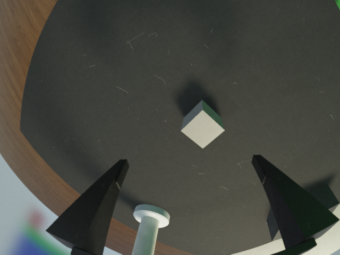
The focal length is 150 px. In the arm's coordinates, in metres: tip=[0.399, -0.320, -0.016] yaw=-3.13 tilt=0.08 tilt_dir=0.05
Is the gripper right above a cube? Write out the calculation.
Cube: pixel (202, 124)
Where the gripper would land: (193, 128)
Gap right in the image: about 0.011 m
Gap up in the image: about 0.005 m
Image right, in the arm's axes = (cos(yaw), sin(yaw)) = (cos(-3.13), sin(-3.13)) = (-1.000, -0.012)
Image up, in the arm's axes = (-sin(yaw), cos(yaw)) = (0.012, -1.000)
Move = gap right * image right + gap up * image up = 0.011 * (-1.000, -0.012) + 0.005 * (0.012, -1.000) = (-0.011, -0.005) m
Target = tip + move = (0.399, -0.320) + (-0.011, -0.005) = (0.388, -0.325) m
Length of the move = sqrt((-0.011)^2 + (-0.005)^2) = 0.012 m
Lined up (within 0.02 m)? 0.012 < 0.02, so yes
